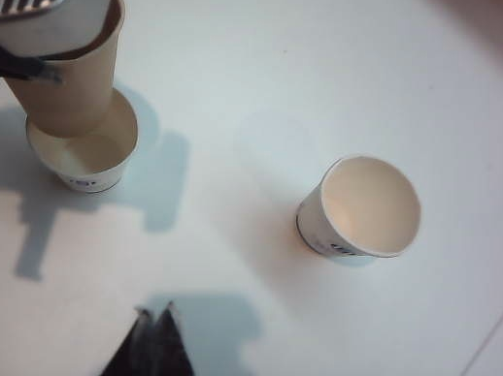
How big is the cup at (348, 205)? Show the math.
Actual size ≈ 8.6 cm
Edge pixels: (301, 204), (420, 208)
Size in pixels = √((420 - 301)² + (208 - 204)²) = 119 px
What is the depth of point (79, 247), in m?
0.348
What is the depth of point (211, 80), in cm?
42.4
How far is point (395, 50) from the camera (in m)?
0.475
